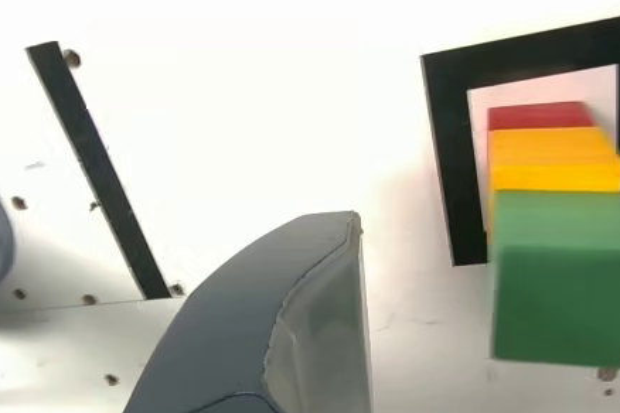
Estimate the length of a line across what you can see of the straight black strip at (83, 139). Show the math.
Physical span ≈ 14.8 cm
Opposite edges: (40, 44), (156, 297)
Apparent span = √((156 − 40)² + (297 − 44)²) = 278 px
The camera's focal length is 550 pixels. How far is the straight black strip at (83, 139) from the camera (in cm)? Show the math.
Distance from the camera = focal length × physical span / apparent span = 550 × 14.8 / 278 = 29.3 cm
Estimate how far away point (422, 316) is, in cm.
30.8
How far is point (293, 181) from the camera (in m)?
0.28
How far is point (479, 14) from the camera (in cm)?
22.7
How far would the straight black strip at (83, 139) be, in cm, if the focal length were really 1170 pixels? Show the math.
Distance from the camera = focal length × physical span / apparent span = 1170 × 14.8 / 278 = 62.3 cm
